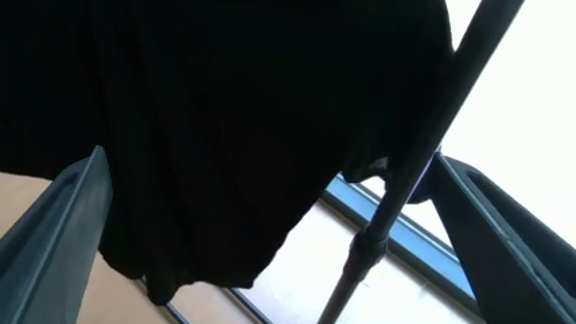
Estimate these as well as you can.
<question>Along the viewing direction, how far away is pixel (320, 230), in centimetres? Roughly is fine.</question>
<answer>132 cm.</answer>
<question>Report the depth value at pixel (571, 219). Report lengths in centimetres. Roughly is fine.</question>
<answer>116 cm.</answer>
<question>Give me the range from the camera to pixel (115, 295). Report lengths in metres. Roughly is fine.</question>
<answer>1.11 m.</answer>
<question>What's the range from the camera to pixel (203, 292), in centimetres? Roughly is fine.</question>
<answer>116 cm.</answer>
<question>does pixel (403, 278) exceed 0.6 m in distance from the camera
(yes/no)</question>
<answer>Yes.</answer>
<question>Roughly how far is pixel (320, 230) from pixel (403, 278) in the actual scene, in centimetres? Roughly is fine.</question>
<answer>27 cm.</answer>
